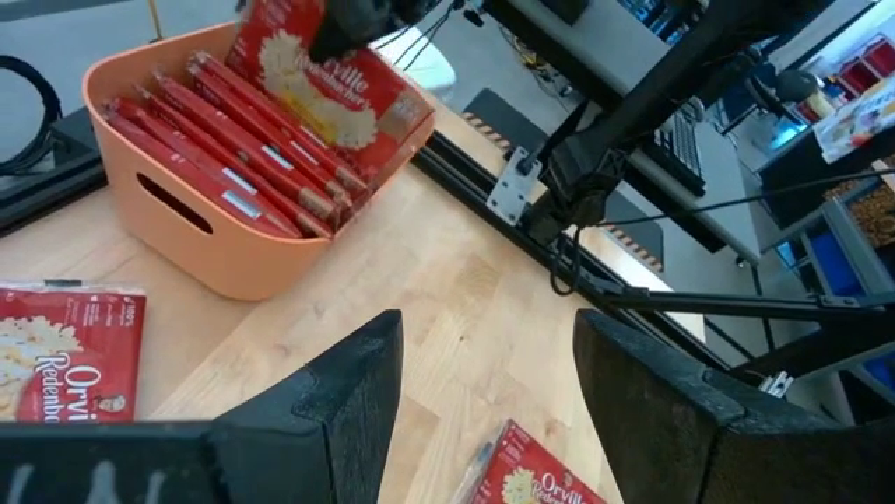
* **the popcorn bag @ (70, 322) L/R of the fingertips:** Left.
* **jaw tips to the popcorn bag @ (70, 322) forward along the approach axis:** 16.3cm.
* **the orange tub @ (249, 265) left-right relation to gripper:** Left.
* **jaw tips to the orange tub forward along the approach axis:** 20.3cm.
